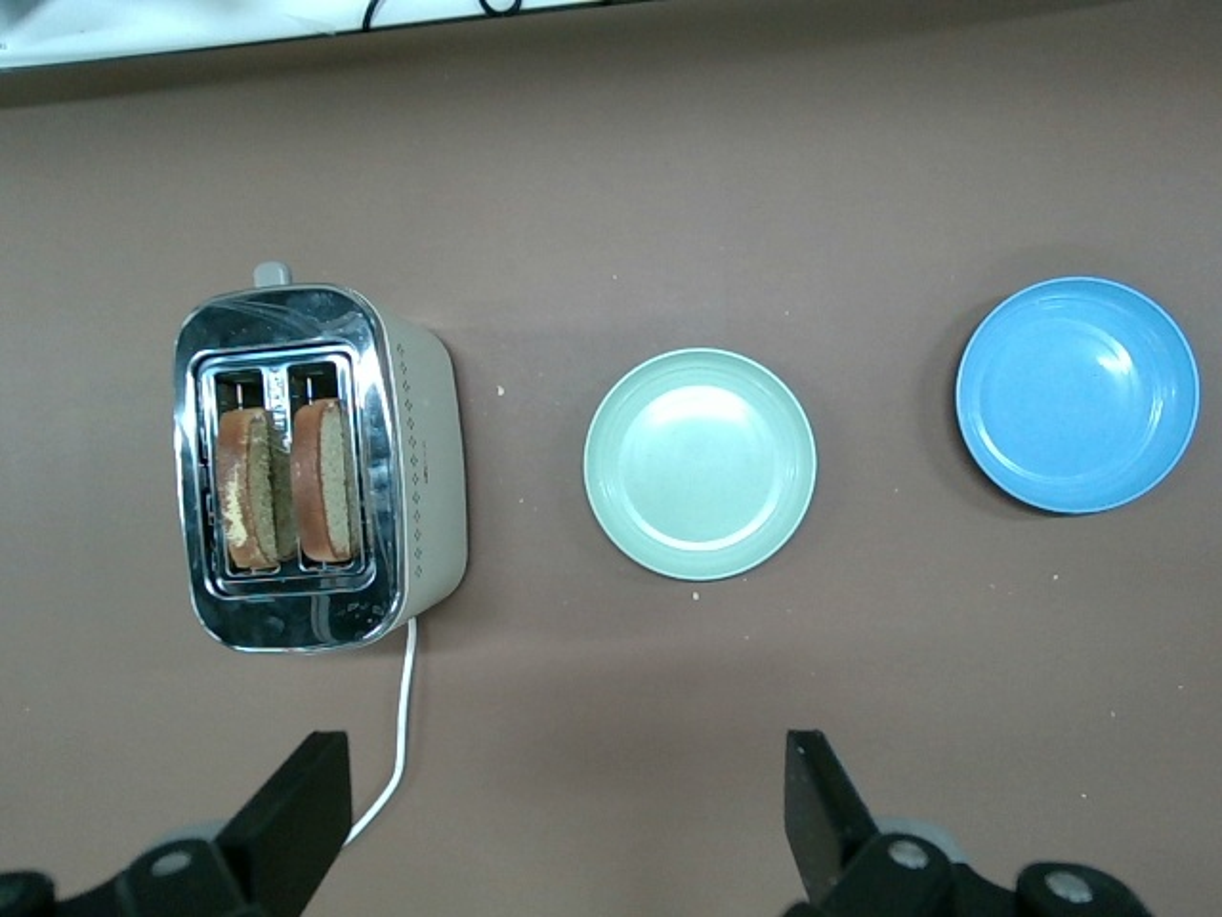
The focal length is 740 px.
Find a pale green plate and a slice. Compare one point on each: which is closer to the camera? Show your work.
Pale green plate: pixel (701, 463), depth ≈ 64.9 cm
Slice: pixel (325, 495), depth ≈ 45.7 cm
Depths: 45.7 < 64.9
Closer to the camera: slice
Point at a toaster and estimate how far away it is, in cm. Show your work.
Position in the image: (277, 344)
Edges: (307, 284), (333, 648)
Span in the image = √((333 - 307)² + (648 - 284)²) = 365 px
Physical span ≈ 24.5 cm
Distance from the camera = focal length × physical span / span in the image = 740 × 24.5 / 365 = 49.7 cm
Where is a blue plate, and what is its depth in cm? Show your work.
Position in the image: (1079, 386)
Edges: (1077, 277), (1077, 512)
Span in the image = 512 - 277 = 235 px
Physical span ≈ 19.7 cm
Distance from the camera = focal length × physical span / span in the image = 740 × 19.7 / 235 = 62.0 cm
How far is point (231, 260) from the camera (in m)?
0.683
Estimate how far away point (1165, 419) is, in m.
0.615
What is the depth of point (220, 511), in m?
0.495
